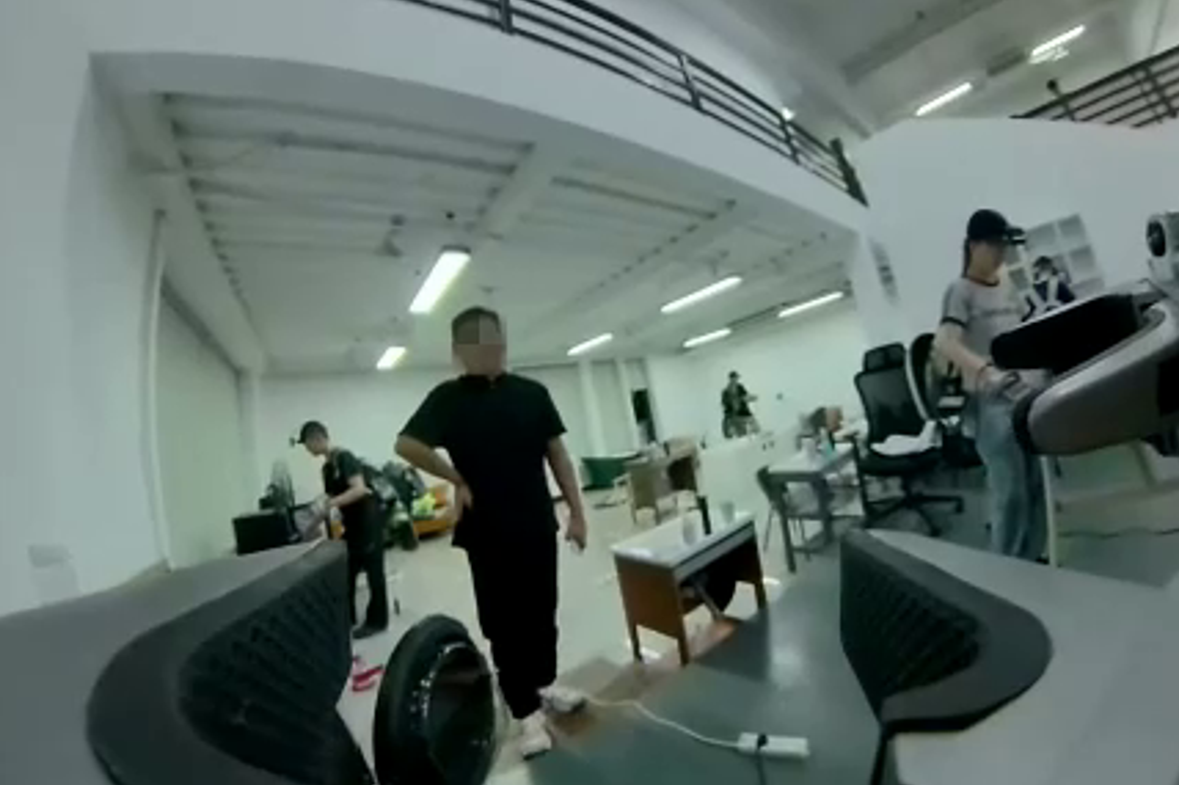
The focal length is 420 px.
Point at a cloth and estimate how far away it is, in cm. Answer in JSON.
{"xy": [494, 431], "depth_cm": 142.9}
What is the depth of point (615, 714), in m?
1.174
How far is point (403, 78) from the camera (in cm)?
131.2
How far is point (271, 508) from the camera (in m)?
2.804
